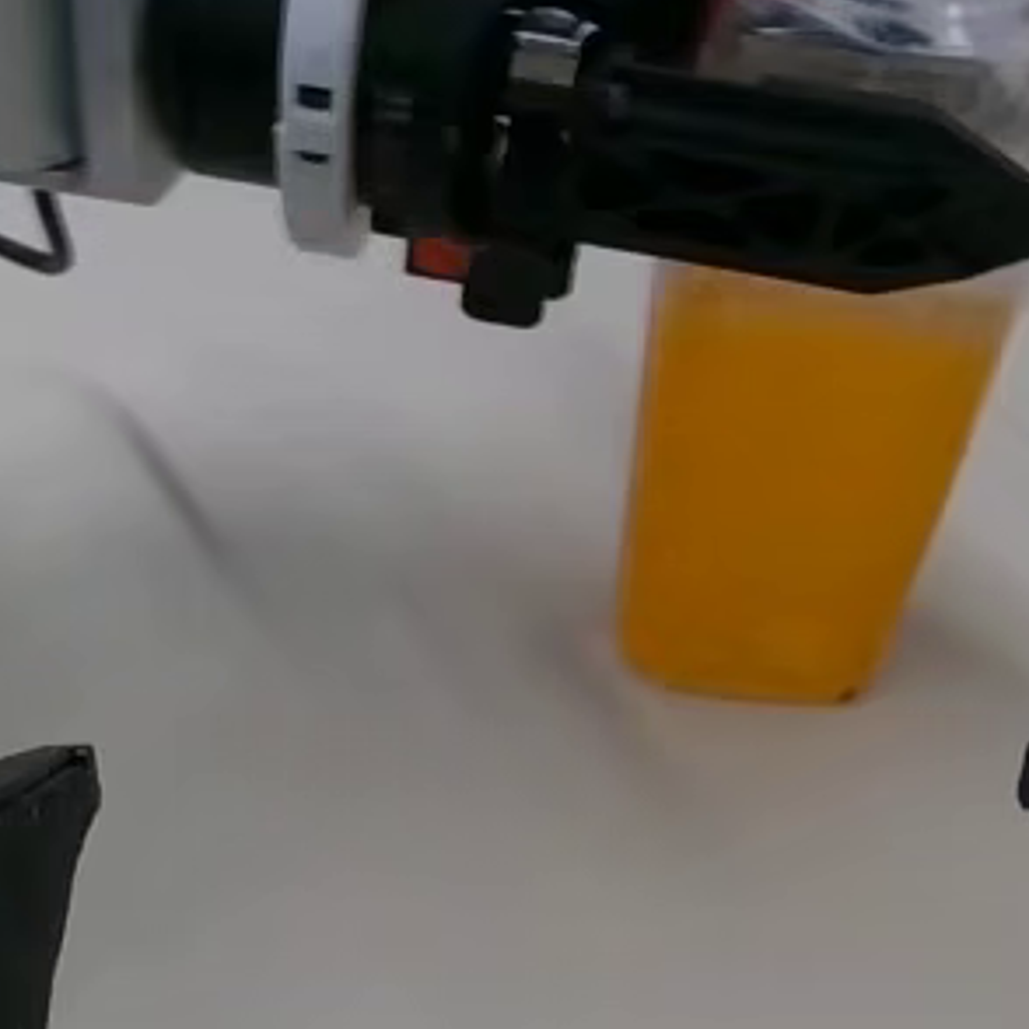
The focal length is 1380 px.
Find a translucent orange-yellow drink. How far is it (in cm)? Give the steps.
Position in the image: (810, 414)
Edges: (638, 463), (944, 500)
Span in the image = sqrt((944 - 638)^2 + (500 - 463)^2) = 308 px
Physical span: about 5.8 cm
Depth = focal length * physical span / span in the image = 1380 * 5.8 / 308 = 26.0 cm
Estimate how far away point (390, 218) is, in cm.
22.6
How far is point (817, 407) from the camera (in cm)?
23.5
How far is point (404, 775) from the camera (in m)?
0.273
